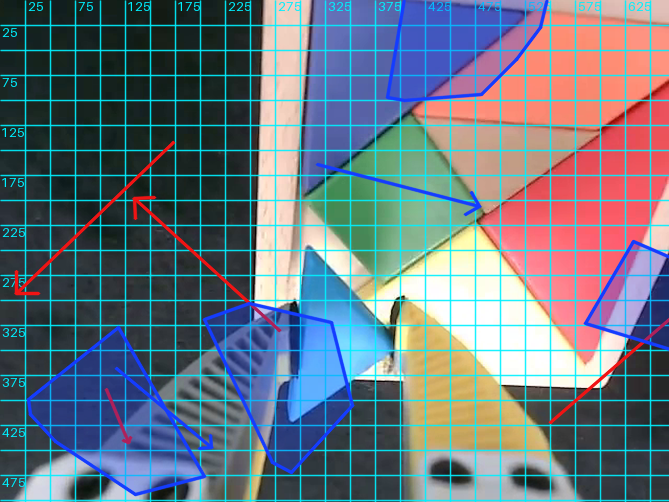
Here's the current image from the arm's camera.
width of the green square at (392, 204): 35 mm.
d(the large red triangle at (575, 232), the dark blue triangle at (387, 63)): 74 mm.
